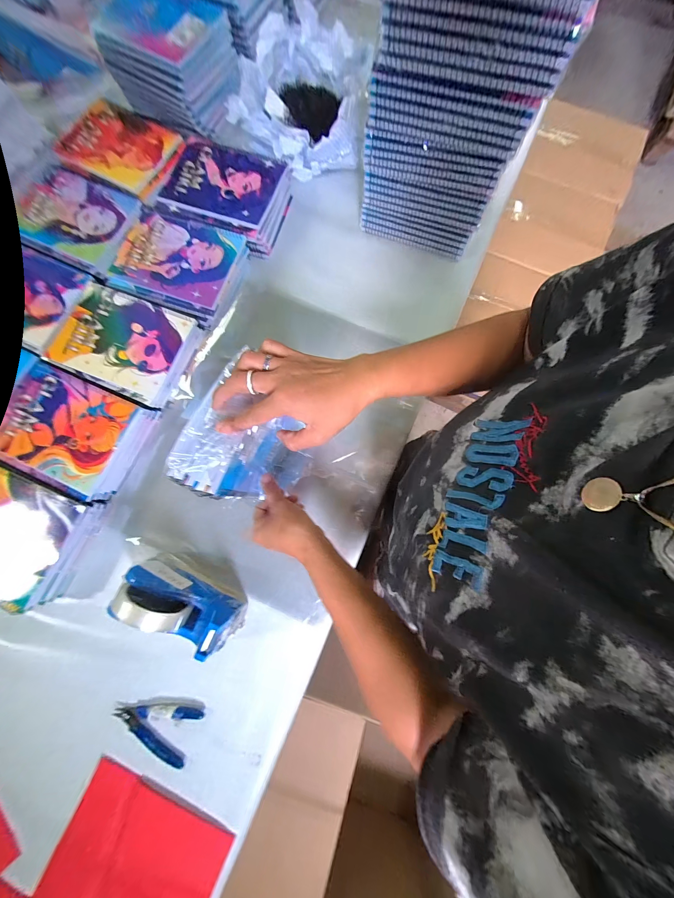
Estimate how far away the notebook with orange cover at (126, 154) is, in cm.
53.6
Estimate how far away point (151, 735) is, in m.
0.401
